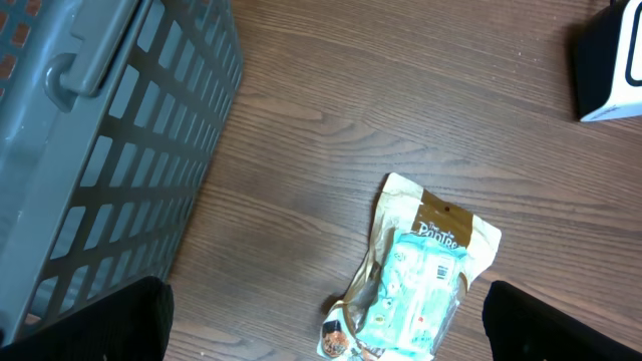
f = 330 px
To centre the grey slatted basket @ [107, 146] in a zoomed-in view, which direction should the view window pan, right or left?
Left

On which side of the snack pouch, left or right as the camera sees it, should a brace go so it doesn't tip when the gripper pushes it sideways?
Right

